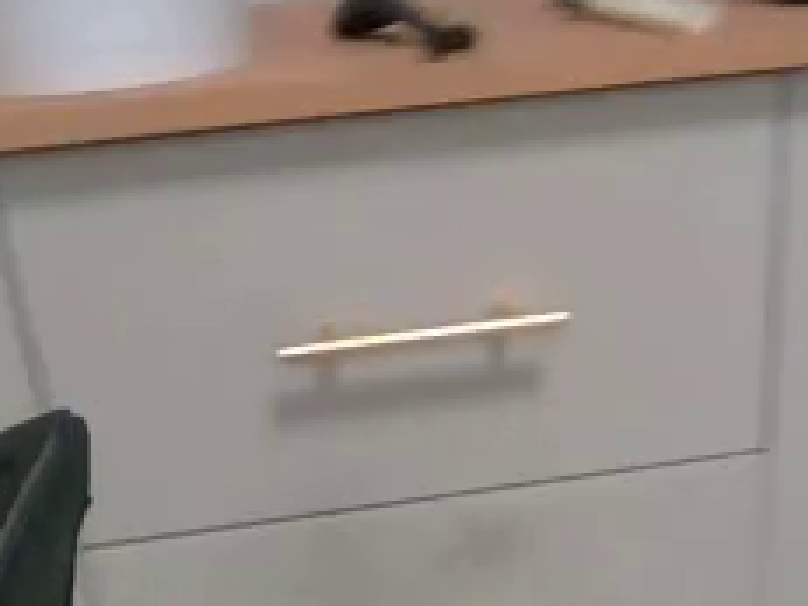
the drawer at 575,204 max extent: 16 inches
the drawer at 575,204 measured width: 9 inches
